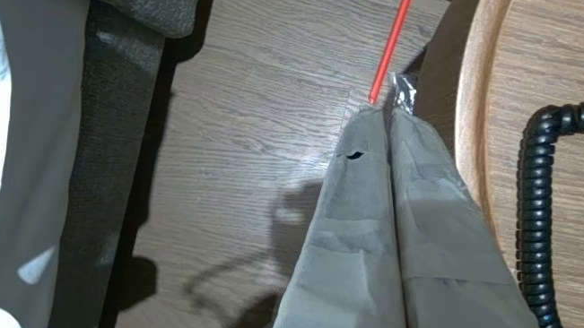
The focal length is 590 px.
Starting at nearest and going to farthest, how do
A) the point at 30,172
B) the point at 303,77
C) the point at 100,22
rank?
the point at 30,172, the point at 100,22, the point at 303,77

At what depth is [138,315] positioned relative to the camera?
3.047ft

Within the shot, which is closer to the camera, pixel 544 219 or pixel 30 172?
pixel 544 219

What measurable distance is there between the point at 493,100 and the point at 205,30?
27.19 inches

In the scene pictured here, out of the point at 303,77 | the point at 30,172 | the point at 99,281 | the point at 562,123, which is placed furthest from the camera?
the point at 303,77

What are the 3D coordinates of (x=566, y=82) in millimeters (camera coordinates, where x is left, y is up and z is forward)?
(-142, 42, 286)

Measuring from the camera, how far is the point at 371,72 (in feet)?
2.969

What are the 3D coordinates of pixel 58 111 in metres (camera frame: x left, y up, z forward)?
(0.205, 0.047, 0.523)

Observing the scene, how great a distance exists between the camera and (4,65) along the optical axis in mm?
349

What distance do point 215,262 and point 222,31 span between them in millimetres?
363

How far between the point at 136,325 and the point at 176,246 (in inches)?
5.60

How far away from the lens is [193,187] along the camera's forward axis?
916mm

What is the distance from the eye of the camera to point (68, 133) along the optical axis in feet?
1.789

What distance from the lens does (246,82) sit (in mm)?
911

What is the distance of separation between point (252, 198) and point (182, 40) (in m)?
0.270

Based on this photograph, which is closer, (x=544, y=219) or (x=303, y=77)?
(x=544, y=219)

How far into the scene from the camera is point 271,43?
0.909 metres

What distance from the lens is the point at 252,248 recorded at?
91.6cm

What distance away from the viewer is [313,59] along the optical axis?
0.908 metres

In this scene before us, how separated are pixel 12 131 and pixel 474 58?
35.1 centimetres

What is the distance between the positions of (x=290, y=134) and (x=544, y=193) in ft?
2.124

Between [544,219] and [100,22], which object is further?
[100,22]

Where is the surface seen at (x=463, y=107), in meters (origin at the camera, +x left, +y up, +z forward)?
(-0.087, 0.029, 0.286)
